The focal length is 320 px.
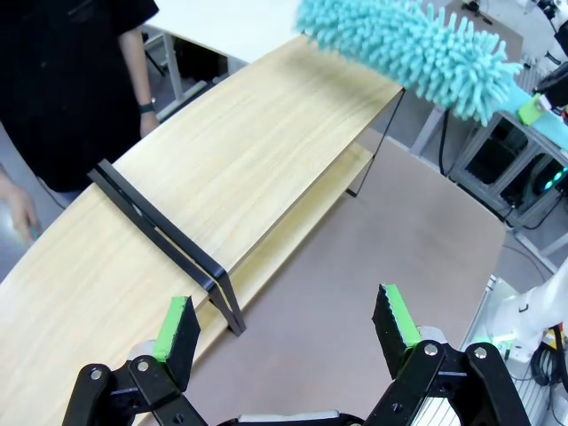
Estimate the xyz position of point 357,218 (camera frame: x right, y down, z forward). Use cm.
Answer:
(16.7, 0.2, 72.6)

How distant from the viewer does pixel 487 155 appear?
1773mm

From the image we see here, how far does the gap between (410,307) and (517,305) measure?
321 mm

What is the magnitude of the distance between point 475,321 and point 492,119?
1109mm

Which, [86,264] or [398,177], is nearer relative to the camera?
[86,264]

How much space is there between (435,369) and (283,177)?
0.955ft

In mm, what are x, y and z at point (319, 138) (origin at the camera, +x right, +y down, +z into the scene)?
(42, -98, 386)

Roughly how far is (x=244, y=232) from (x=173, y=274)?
0.082 metres

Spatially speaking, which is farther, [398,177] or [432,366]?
[398,177]

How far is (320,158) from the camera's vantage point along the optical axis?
37.1 centimetres

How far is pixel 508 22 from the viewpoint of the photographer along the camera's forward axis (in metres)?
1.877

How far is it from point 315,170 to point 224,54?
86.0 cm

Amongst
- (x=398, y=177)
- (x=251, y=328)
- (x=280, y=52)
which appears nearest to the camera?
(x=280, y=52)

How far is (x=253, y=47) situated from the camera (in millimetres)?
1021

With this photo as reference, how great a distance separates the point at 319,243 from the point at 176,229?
0.438m

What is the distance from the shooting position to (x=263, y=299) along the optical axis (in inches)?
24.72

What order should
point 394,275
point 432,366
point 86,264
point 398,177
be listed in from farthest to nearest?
point 398,177 > point 394,275 > point 86,264 > point 432,366

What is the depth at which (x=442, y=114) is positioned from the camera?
5.207 ft

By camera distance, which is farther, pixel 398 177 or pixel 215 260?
pixel 398 177

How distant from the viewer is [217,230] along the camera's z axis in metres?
0.320

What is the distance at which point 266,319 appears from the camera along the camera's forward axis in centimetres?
61.1

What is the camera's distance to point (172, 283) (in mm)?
291

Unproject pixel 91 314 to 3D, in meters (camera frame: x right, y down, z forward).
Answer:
(-0.189, 0.095, 0.267)
